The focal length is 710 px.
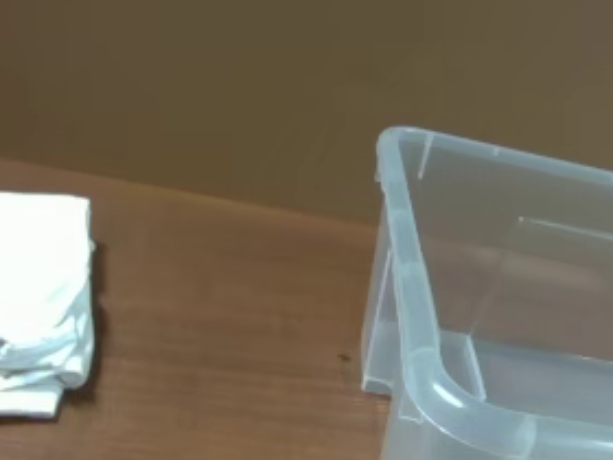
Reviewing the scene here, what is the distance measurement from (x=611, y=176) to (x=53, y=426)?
349mm

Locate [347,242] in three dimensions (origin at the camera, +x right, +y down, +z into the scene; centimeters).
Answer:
(3.4, 1.1, 58.5)

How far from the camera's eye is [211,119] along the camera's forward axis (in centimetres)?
59.2

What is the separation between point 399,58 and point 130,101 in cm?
21.5

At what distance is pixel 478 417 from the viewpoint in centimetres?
18.0

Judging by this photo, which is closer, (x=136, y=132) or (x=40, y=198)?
(x=40, y=198)

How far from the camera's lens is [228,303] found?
1.554 ft

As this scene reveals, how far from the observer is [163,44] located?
1.865 feet

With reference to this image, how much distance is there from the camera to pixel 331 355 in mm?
436

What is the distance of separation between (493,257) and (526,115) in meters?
0.169

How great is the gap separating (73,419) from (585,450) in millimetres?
261

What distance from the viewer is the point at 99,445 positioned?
1.121 ft

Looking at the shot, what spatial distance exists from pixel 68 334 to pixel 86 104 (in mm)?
281

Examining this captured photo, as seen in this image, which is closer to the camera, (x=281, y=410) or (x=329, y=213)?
(x=281, y=410)

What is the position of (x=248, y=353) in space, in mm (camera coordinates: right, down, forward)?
(-34, 75, 426)

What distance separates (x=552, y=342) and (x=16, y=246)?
13.81 inches

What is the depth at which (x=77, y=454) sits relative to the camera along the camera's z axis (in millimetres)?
334

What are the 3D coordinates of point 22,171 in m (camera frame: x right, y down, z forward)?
(-0.227, -0.045, 0.605)

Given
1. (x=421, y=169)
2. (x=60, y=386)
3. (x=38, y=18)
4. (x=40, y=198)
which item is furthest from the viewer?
(x=38, y=18)

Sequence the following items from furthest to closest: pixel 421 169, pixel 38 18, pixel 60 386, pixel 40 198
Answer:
pixel 38 18 → pixel 40 198 → pixel 421 169 → pixel 60 386

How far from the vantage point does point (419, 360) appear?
0.658 feet

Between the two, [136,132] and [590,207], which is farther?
[136,132]

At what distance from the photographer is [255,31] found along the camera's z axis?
558 mm
